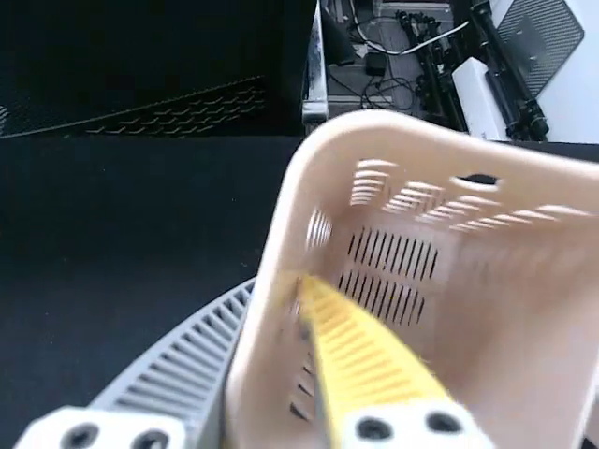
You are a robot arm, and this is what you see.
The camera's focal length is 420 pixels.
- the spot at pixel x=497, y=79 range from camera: 117 cm
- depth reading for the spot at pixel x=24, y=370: 21 cm
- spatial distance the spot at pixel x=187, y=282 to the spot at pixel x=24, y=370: 9 cm
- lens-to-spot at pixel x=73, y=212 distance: 25 cm
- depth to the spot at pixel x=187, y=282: 23 cm
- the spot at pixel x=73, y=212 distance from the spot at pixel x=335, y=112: 117 cm
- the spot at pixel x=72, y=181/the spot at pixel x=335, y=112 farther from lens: The spot at pixel x=335, y=112
